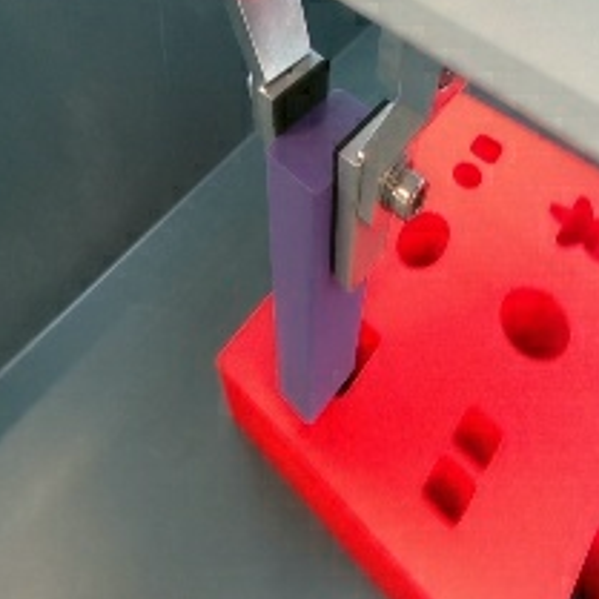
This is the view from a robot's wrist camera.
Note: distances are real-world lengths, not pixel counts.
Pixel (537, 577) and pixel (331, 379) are 0.103 m apart.
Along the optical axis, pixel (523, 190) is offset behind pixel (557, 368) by 0.056 m.
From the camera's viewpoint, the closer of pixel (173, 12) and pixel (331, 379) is pixel (331, 379).
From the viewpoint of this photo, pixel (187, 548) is 0.234 m away.
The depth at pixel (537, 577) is 0.176 m.
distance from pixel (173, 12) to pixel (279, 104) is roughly 0.229 m
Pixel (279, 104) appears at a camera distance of 0.125 m.
